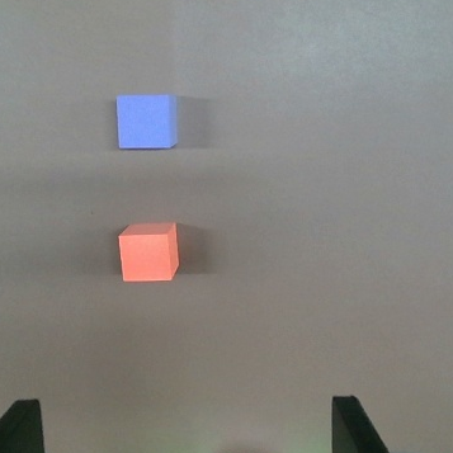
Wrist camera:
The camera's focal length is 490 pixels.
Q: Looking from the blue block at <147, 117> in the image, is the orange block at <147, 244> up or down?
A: Down
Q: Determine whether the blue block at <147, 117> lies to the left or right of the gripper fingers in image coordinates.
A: Left
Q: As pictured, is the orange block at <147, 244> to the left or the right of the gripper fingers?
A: Left
